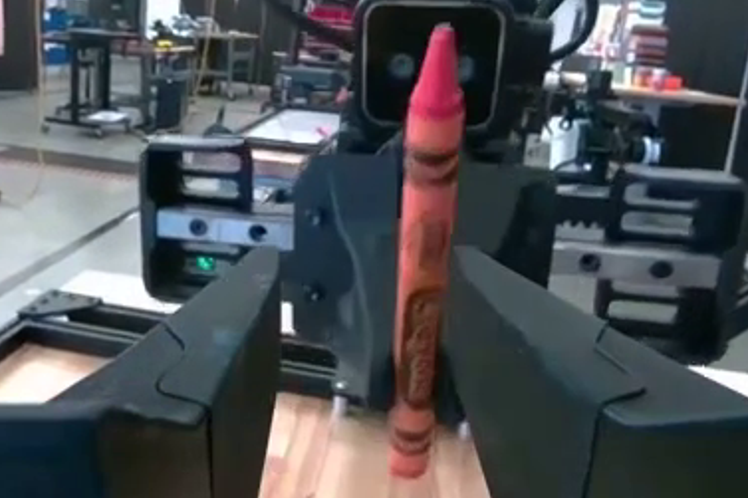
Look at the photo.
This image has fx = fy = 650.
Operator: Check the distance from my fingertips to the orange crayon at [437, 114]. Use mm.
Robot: 31 mm
